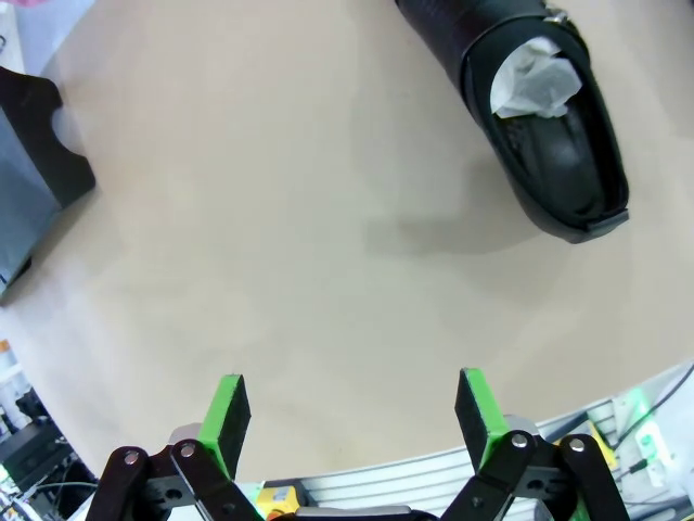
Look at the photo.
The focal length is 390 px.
Question: Where along the depth axis is the spot at pixel [620, 269], counting from the camera?
1: 25.5 centimetres 2: 117.4 centimetres 3: 251.8 centimetres 4: 54.7 centimetres
Answer: 1: 25.5 centimetres

Question: checking depth order, the spot at pixel [97, 261] or the spot at pixel [329, 188] nearer the camera?
1: the spot at pixel [97, 261] 2: the spot at pixel [329, 188]
Answer: 2: the spot at pixel [329, 188]

Question: For this image, is the spot at pixel [365, 262] less than 10 centimetres away from the camera?
1: No 2: Yes
Answer: 1: No

Question: Based on this photo, what's the distance between the spot at pixel [329, 188] and the spot at pixel [420, 381]?
1: 10.0 centimetres 2: 18.1 centimetres
Answer: 2: 18.1 centimetres

